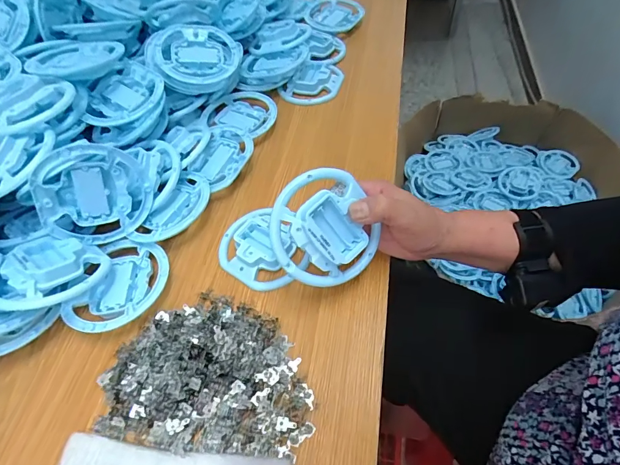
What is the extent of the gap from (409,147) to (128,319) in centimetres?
100.3

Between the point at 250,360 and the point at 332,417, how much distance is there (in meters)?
0.09

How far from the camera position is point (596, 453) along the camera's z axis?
0.24 m

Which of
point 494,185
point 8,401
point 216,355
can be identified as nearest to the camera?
point 216,355

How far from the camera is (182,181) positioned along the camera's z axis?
46.9 cm

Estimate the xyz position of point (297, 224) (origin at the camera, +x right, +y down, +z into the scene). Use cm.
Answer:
(-1.0, -0.7, 31.8)

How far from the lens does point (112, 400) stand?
1.109 ft

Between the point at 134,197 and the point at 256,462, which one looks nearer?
the point at 256,462

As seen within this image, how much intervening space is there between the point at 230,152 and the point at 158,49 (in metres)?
0.17

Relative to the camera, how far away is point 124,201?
1.382 feet

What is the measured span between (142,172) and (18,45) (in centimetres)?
25.6

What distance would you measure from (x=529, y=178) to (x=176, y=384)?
925mm

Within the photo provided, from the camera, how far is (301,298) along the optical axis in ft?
1.27

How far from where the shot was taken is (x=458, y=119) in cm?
111.2

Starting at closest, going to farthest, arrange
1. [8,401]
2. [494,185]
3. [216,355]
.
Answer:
[216,355] → [8,401] → [494,185]

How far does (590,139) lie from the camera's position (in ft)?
3.49

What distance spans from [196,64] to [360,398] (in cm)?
45.8

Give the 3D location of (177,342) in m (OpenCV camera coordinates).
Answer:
(-0.115, 0.096, 0.336)

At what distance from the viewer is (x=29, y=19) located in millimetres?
481

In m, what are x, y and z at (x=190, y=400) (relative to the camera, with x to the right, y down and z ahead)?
(-0.099, 0.140, 0.319)

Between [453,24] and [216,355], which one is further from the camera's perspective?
[453,24]

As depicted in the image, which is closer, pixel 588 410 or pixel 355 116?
pixel 588 410

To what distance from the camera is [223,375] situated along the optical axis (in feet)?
1.07
